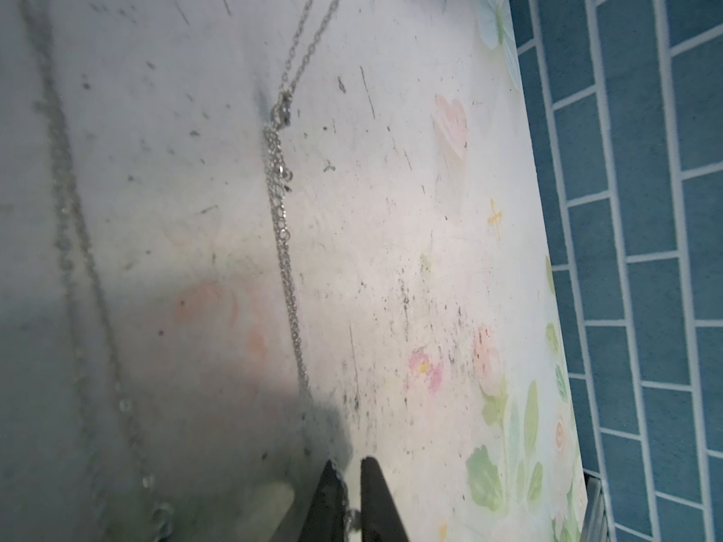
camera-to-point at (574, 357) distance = 35.2 cm
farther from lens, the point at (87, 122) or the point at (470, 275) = the point at (470, 275)
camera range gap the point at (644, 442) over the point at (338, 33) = 21.1 cm
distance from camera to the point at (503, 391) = 19.2 cm
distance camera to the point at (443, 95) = 17.0 cm
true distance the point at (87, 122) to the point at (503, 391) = 21.9 cm
